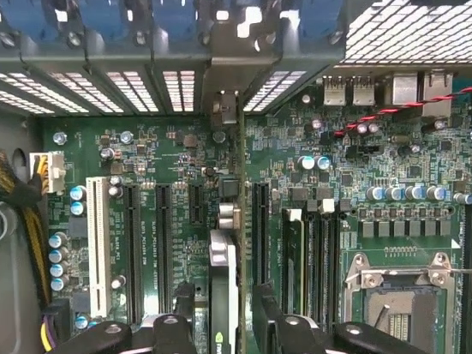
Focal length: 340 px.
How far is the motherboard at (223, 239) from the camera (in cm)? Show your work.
Physical size ≈ 27.4 cm
Endpoints: (50, 253), (466, 220)
Size in pixels = √((466 − 50)² + (253 − 220)²) = 417 px
Depth = focal length × physical size ÷ size in pixels = 340 × 27.4 ÷ 417 = 22.3 cm
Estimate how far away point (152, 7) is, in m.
0.093
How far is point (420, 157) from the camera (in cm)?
22.1
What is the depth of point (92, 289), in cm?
20.6
